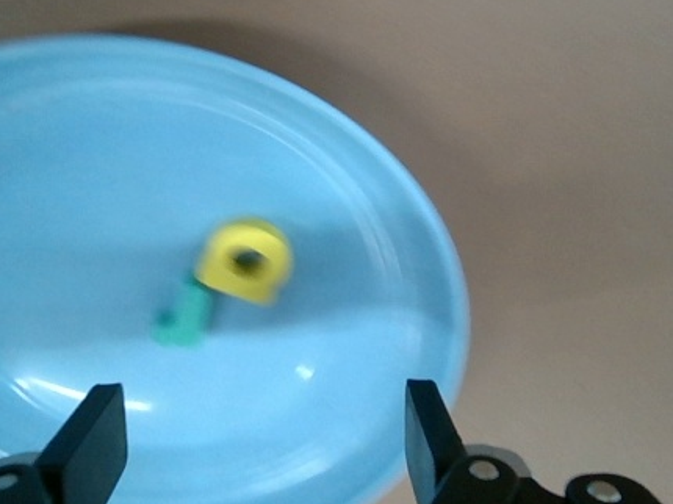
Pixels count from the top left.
Compute the up-down displacement of the blue plate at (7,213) from the gripper's pointing axis in the gripper's own frame. A rough figure will do.

Up 5 cm.

How much further along its pointing direction must the tool tip go to reach the level of the blue plate? A rough figure will do.

2 cm.

Work out how far left or right the blue plate is from the claw. A rough figure will do.

Left 8 cm.

